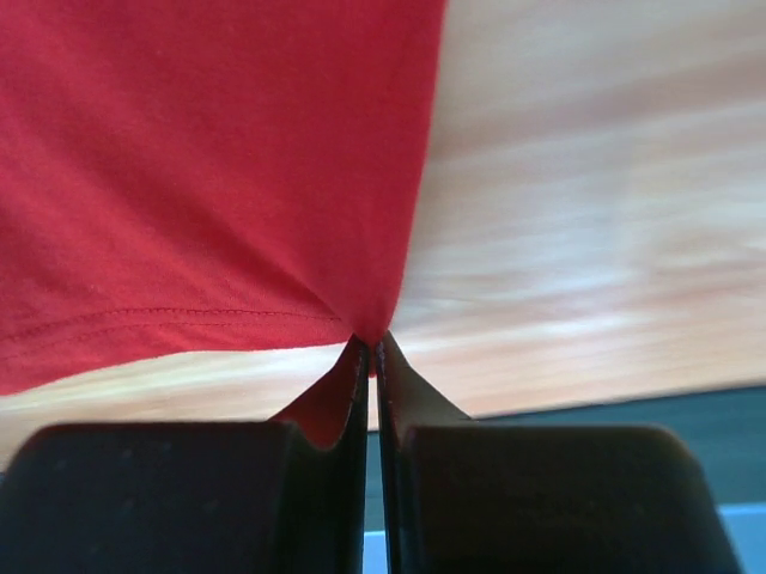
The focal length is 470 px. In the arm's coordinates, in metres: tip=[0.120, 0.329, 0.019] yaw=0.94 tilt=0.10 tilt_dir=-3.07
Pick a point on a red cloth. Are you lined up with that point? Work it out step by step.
Red cloth: pixel (211, 160)
Spot straight below the gripper: (375, 340)
Gap right in the image ≈ -0.037 m
Gap up in the image ≈ 0.066 m
Image right, in the arm's axes = (cos(yaw), sin(yaw)) = (cos(0.94), sin(0.94)) = (0.590, 0.808)
Image up, in the arm's axes = (-sin(yaw), cos(yaw)) = (-0.808, 0.590)
Move = gap right * image right + gap up * image up = -0.037 * (0.590, 0.808) + 0.066 * (-0.808, 0.590) = (-0.075, 0.009) m
Target = tip + move = (0.120, 0.329) + (-0.075, 0.009) = (0.045, 0.338) m
Length of the move = sqrt((-0.075)^2 + 0.009^2) = 0.076 m
Lined up (within 0.02 m)? 0.076 >= 0.02, so no
